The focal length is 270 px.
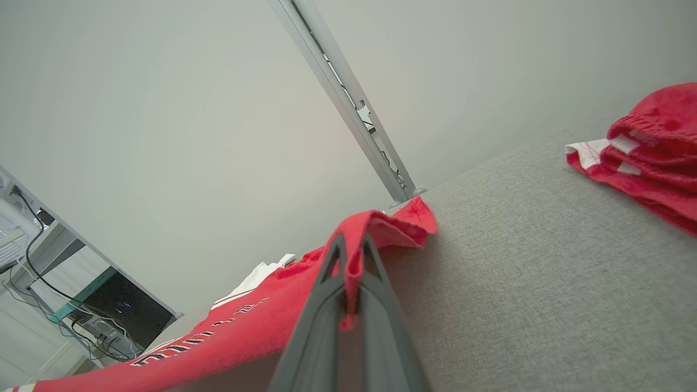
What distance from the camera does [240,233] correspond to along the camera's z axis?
83.8 centimetres

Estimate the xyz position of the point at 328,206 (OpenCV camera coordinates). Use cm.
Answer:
(-5.5, -3.3, 75.8)

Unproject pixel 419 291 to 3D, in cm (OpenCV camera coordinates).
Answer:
(6.4, 6.6, 24.1)

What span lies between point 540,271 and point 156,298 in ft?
3.881

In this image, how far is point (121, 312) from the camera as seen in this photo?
137.2 centimetres

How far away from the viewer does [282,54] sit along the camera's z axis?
59.1cm

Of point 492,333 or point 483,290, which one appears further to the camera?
point 483,290

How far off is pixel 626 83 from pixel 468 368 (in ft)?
2.345

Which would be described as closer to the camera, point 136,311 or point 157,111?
point 157,111

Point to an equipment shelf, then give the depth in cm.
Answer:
(120, 310), 137.3 cm

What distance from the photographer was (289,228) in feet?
2.652

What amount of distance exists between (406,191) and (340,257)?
0.653 m

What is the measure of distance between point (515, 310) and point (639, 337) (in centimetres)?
6.2

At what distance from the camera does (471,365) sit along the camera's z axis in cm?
16.8

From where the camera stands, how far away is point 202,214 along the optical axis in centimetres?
81.6

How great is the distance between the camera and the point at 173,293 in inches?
39.41

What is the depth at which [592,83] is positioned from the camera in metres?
0.533

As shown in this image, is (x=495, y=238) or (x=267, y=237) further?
(x=267, y=237)
